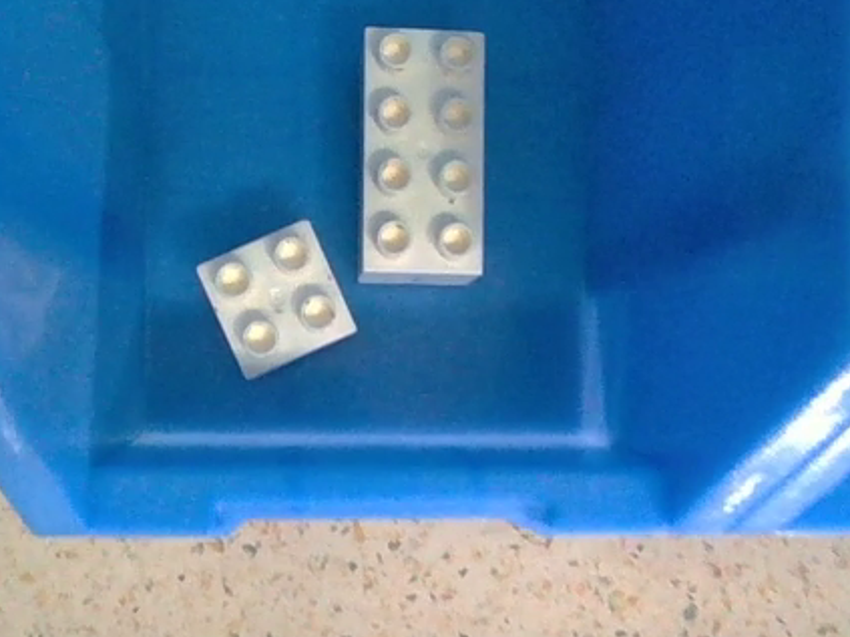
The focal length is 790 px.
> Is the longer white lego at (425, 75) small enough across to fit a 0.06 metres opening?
Yes
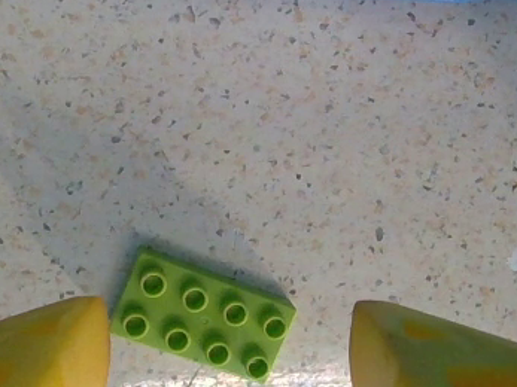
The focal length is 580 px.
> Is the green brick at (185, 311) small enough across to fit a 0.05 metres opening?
Yes
